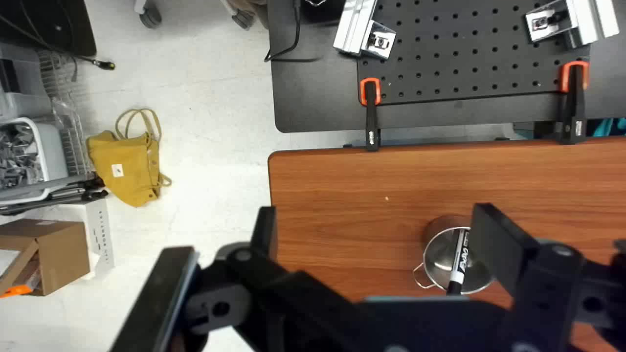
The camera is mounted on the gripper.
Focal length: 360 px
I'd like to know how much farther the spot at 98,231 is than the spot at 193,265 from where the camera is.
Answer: by 1.52 metres
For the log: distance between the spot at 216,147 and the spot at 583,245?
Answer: Straight line: 1.28 metres.
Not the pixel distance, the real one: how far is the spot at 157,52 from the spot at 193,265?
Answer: Straight line: 1.60 metres.
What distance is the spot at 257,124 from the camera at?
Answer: Roughly 1.43 metres from the viewpoint.
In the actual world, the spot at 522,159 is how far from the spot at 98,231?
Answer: Just about 1.72 metres.
